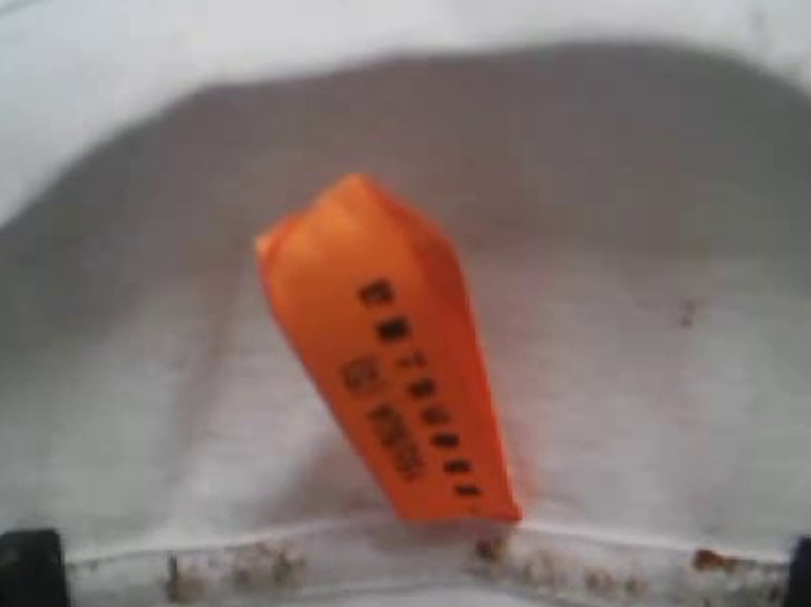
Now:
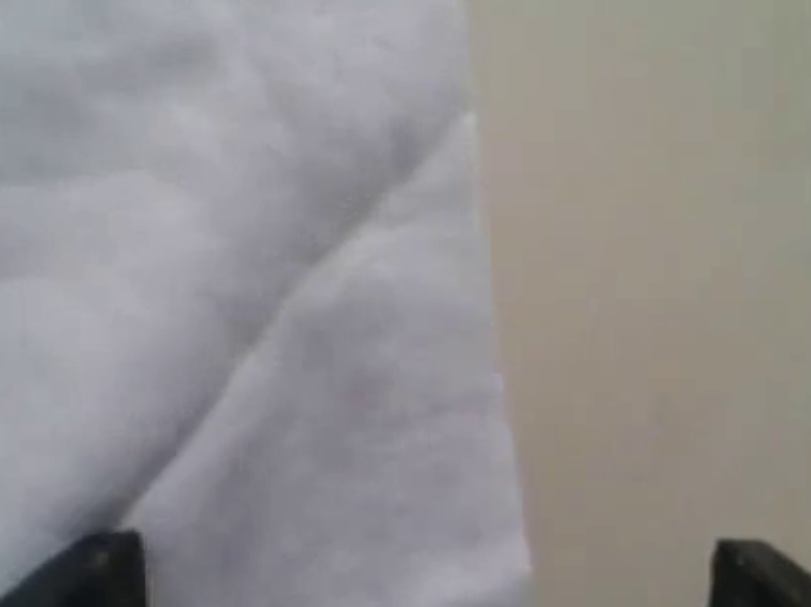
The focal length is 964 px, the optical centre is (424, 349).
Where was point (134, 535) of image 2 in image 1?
on the gripper
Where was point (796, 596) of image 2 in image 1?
on the gripper
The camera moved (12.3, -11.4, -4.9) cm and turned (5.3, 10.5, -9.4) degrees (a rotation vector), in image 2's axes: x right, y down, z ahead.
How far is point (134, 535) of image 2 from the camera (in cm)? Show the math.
Same point in image 1: it moves with the camera, so can't triangulate
Depth ≈ 11.5 cm
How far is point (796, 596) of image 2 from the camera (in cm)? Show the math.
Same point in image 1: it moves with the camera, so can't triangulate
Depth ≈ 10.0 cm
